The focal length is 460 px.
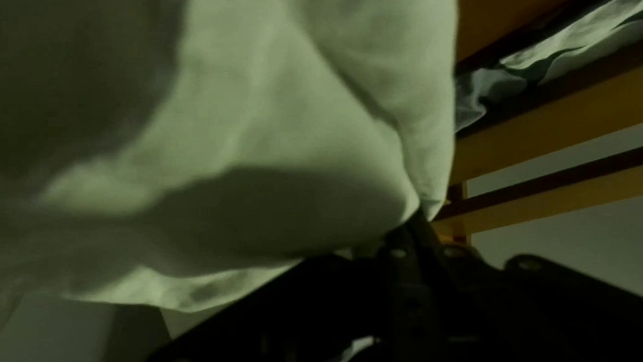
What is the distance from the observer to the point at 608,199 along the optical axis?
1.621 feet

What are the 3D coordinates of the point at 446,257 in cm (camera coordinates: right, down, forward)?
(3.3, 2.0, 12.3)

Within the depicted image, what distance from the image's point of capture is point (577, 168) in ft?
1.542

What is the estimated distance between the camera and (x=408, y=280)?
10.4cm

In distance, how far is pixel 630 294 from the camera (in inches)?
4.20

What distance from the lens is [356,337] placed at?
0.416 feet

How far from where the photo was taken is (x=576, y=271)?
116 millimetres

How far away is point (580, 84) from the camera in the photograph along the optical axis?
33.1 centimetres

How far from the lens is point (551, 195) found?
1.624 feet

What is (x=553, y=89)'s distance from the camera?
1.123ft
